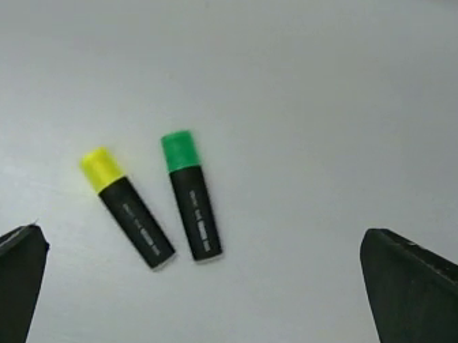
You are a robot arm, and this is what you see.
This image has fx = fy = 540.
[request] How far must the end effector move forward until its tips are level with the green highlighter at (179, 146) (inches)? No need to be exact.
[reply] 8 inches
[request] Which way is the green highlighter at (179, 146) from the gripper, left or right?
[reply] Left
